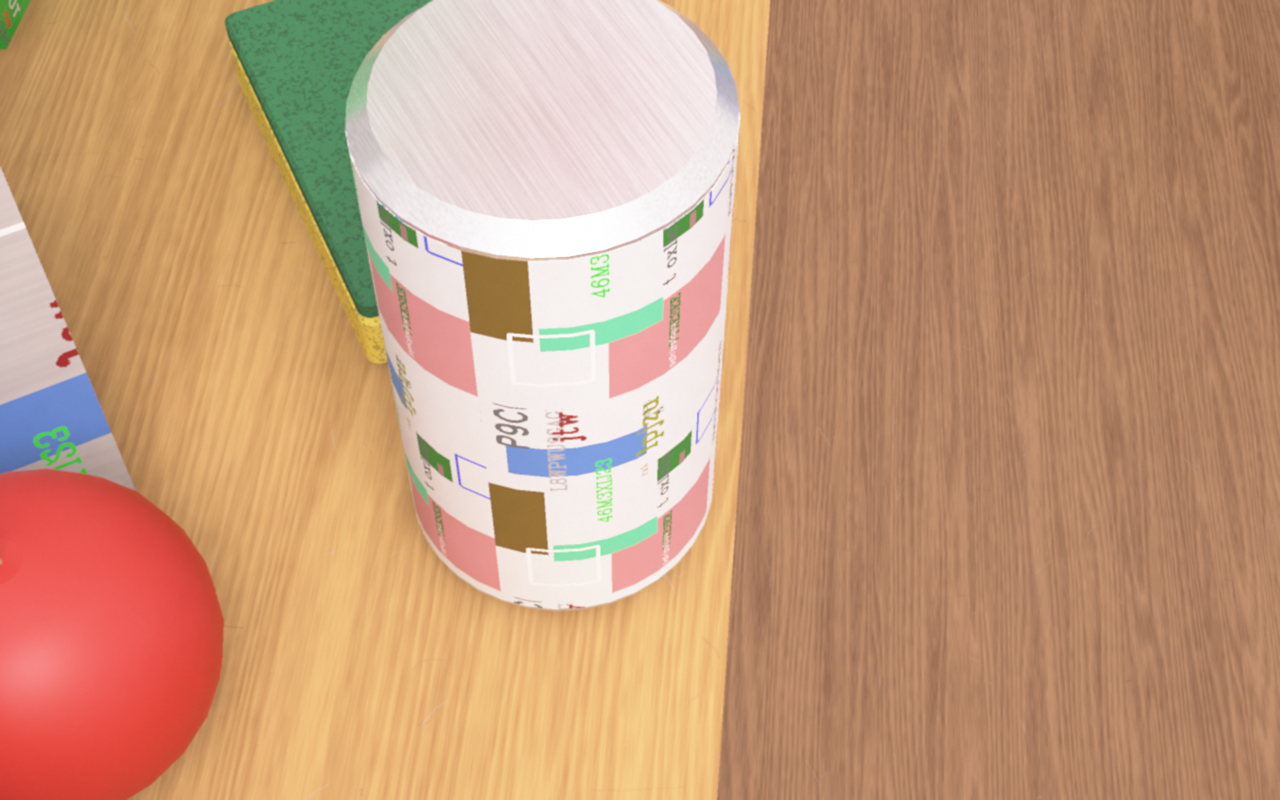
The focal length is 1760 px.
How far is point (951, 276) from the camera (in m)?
1.54
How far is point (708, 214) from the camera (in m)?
0.29
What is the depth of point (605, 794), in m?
0.35
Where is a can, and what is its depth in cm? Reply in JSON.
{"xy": [551, 282], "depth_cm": 28.1}
